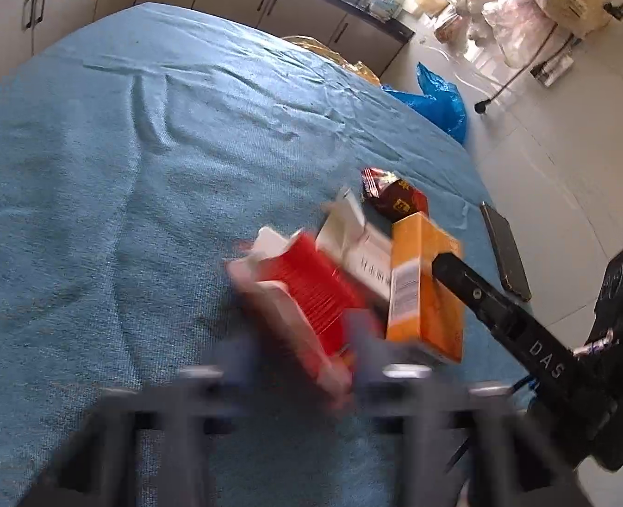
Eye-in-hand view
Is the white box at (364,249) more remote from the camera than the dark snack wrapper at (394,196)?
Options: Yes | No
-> No
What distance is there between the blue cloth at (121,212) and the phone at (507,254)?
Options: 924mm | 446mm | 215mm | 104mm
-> 446mm
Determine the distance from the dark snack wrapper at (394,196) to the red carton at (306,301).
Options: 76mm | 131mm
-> 131mm
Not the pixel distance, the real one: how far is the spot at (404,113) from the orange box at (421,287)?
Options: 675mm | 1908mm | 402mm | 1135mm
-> 402mm
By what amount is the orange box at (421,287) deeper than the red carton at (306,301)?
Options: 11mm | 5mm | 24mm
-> 24mm
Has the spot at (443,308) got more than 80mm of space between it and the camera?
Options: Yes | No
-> Yes
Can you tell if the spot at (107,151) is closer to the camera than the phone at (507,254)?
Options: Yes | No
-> Yes
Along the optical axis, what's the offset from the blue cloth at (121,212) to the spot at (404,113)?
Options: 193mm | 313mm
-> 313mm
